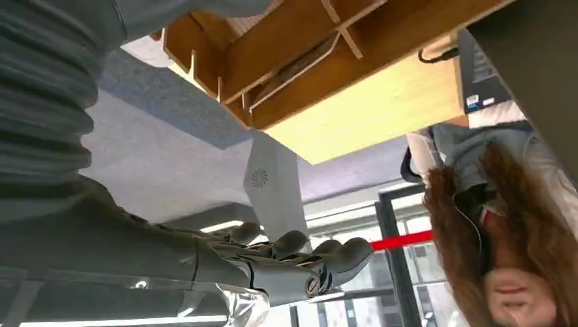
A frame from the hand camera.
[request] Which is at a greater distance from the camera, the wooden box seen at column 272, row 55 or pixel column 386, row 205?
[reply] pixel column 386, row 205
[request] Between the wooden box seen at column 272, row 55 and pixel column 386, row 205, how far is it? Use centimetres. Digits only.
[reply] 369.0
[request] In terms of distance to the camera, which is greater: pixel column 465, row 48 or pixel column 392, row 58?
[reply] pixel column 465, row 48
[request] Please tell me the depth of pixel column 405, row 201 as seen from the camera. Use centimetres. Digits only.
[reply] 356.9
[request] hey which is further back, pixel column 419, row 158 or pixel column 363, row 37
[reply] pixel column 419, row 158
[request] Quick one: depth of pixel column 560, row 198? Use centimetres. Digits only.
[reply] 56.3
[request] What's the distance between pixel column 405, row 201 and pixel column 560, row 198? Use centimetres. Digits only.
[reply] 315.6
